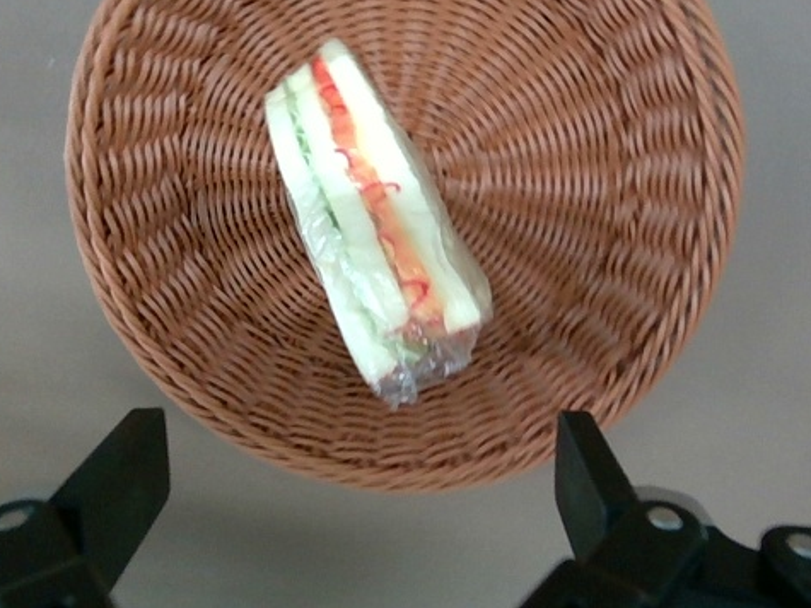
- estimated width of the wrapped sandwich at pixel (374, 233) (inches): 2.2
- the round wicker basket at pixel (598, 48) → the wrapped sandwich at pixel (374, 233) length (inches): 5.8
